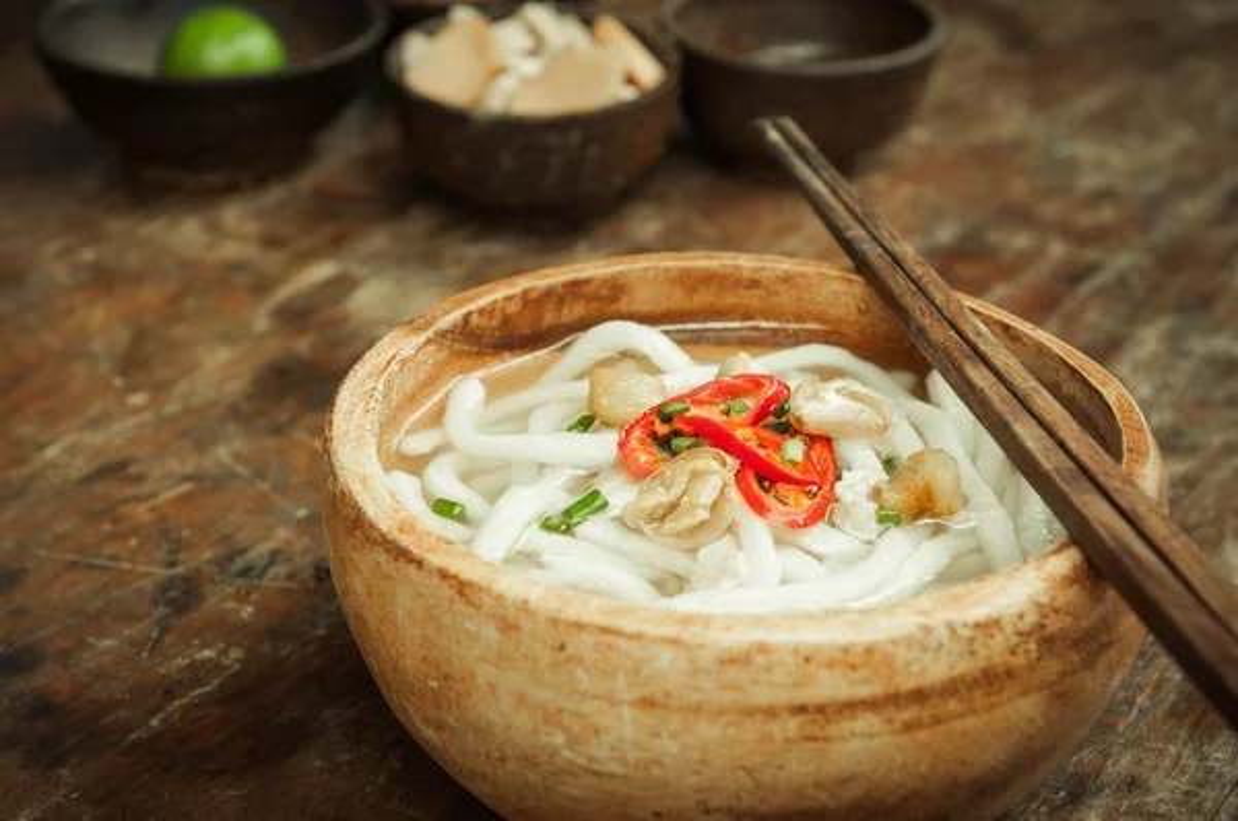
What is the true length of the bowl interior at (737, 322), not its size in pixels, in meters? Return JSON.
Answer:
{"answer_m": 0.160}
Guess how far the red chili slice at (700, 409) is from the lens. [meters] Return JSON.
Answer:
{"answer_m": 0.397}
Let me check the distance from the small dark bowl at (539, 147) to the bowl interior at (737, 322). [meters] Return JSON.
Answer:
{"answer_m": 0.187}
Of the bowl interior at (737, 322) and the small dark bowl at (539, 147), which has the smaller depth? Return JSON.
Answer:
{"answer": "bowl interior"}
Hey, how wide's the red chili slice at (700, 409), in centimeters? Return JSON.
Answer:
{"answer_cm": 1.5}
